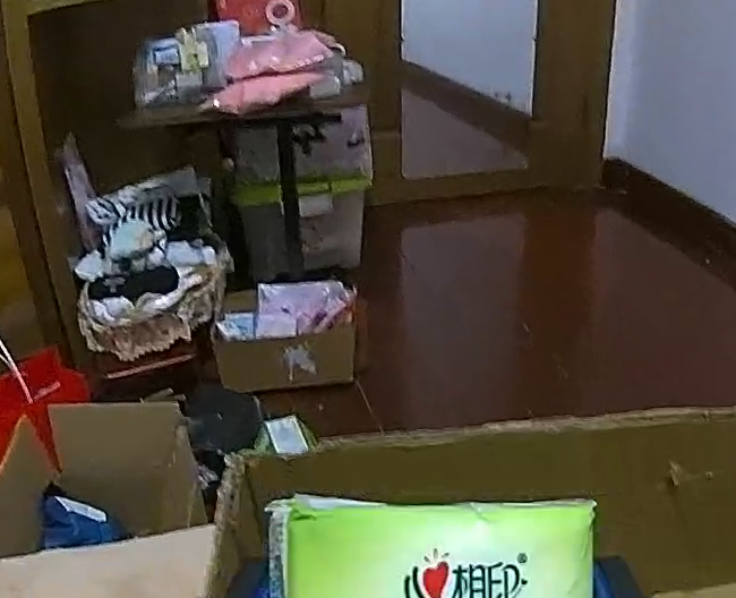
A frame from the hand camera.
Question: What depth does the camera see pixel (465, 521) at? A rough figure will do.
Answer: Estimated at 4 in.

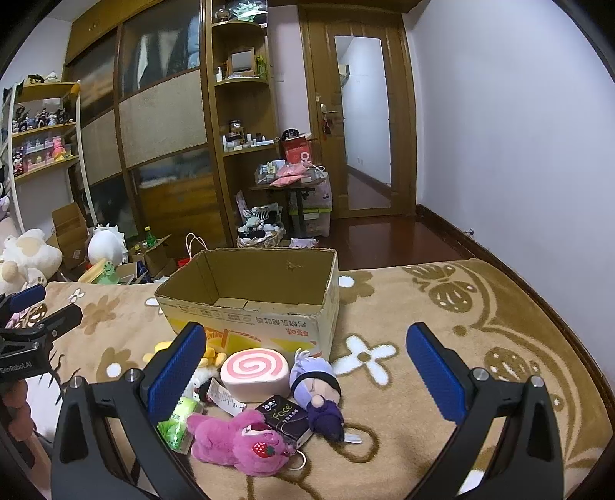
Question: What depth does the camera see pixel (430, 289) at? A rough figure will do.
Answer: Estimated at 16 in.

